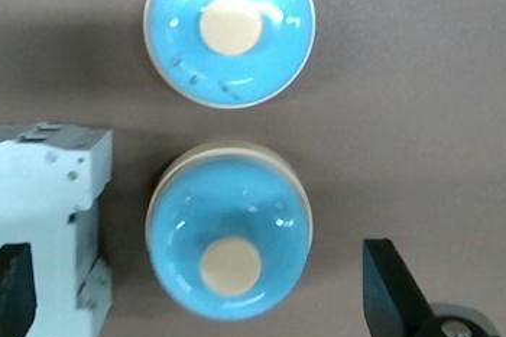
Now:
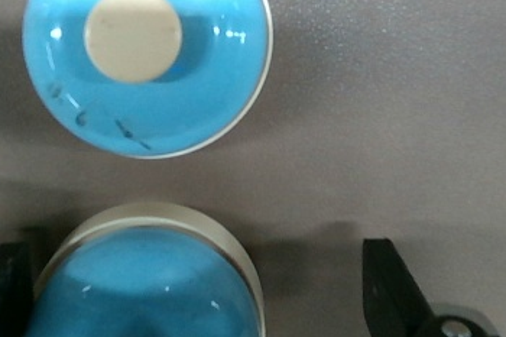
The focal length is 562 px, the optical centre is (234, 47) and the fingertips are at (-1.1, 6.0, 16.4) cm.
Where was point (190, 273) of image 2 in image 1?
[264, 184]
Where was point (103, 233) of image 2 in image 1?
[201, 159]
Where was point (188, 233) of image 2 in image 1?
[259, 159]
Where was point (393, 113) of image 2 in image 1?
[400, 73]
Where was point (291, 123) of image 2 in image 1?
[327, 82]
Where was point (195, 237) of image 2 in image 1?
[264, 162]
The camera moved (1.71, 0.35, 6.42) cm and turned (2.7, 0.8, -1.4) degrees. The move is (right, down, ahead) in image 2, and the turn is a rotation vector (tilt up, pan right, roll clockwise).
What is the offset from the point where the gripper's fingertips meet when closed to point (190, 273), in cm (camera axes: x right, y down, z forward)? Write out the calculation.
Match in image 1: (264, 184)
Lens distortion: small
Without the rotation = (264, 184) rotated by (-2.7, -0.8, 1.4) degrees = (253, 213)
Shift in x = 253 − 190 = 63 px
Pixels from centre = 253 − 234 = 19 px
Depth = (focal length × move right − pixels from centre × move ahead) / shift = (562 × 1.71 − 19 × 6.42) / 63 = (961.02 − 121.98) / 63 = 839.04 / 63 = 13.3 cm
Right of the camera = (x − centre x) × depth / focal length = (190 − 234) × 13.3 / 562 = -1.0 cm
Down from the camera = (y − centre y) × depth / focal length = (273 − 47) × 13.3 / 562 = 5.3 cm
Offset = (right, down, depth) − fingertips = (-1.0, 5.3, 13.3) − (-1.1, 6.0, 16.4) = (0.1, -0.7, -3.1) cm
Between the fingers? maybe
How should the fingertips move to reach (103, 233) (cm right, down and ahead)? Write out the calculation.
Match in image 1: (201, 159)
Lens distortion: small
Without the rotation = (201, 159) rotated by (-2.7, -0.8, 1.4) degrees = (190, 186)
Shift in x = 190 − 103 = 87 px
Pixels from centre = 190 − 234 = -44 px
Depth = (focal length × move right − pixels from centre × move ahead) / shift = (562 × 1.71 − (-44) × 6.42) / 87 = (961.02 − (-282.48)) / 87 = 1243.5 / 87 = 14.3 cm
Right of the camera = (x − centre x) × depth / focal length = (103 − 234) × 14.3 / 562 = -3.3 cm
Down from the camera = (y − centre y) × depth / focal length = (233 − 47) × 14.3 / 562 = 4.7 cm
Offset = (right, down, depth) − fingertips = (-3.3, 4.7, 14.3) − (-1.1, 6.0, 16.4) = (-2.2, -1.3, -2.1) cm
Between the fingers? maybe
